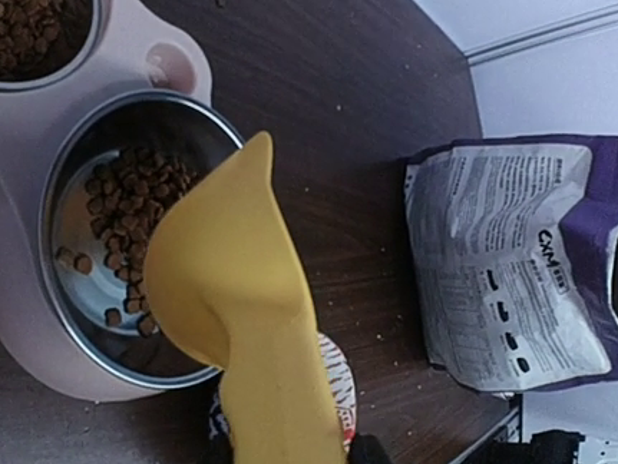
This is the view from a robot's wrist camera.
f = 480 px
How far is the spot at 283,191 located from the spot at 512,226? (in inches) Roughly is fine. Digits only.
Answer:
7
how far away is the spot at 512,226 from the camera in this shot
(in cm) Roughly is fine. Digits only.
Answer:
35
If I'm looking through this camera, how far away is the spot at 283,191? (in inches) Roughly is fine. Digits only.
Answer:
15
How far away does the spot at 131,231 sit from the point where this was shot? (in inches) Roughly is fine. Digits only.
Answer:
9
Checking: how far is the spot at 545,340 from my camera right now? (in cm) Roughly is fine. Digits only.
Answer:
35
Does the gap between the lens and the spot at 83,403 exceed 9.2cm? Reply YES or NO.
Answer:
YES
